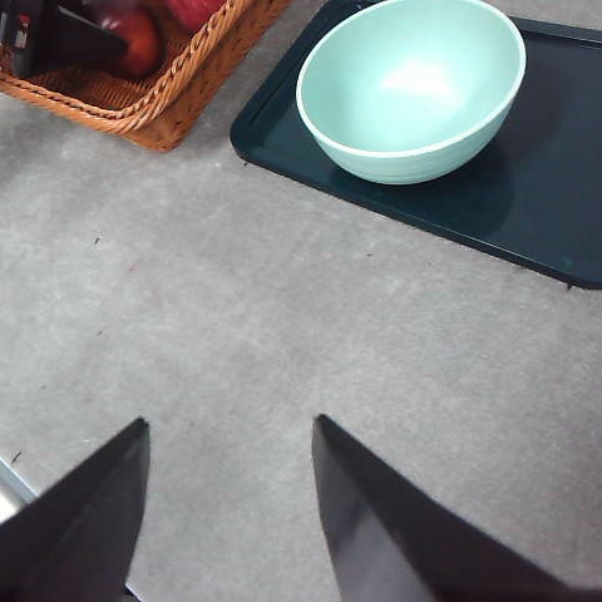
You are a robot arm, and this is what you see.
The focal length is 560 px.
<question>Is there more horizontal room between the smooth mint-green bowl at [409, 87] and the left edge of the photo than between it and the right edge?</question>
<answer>yes</answer>
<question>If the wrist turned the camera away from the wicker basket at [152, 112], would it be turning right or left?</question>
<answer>right</answer>
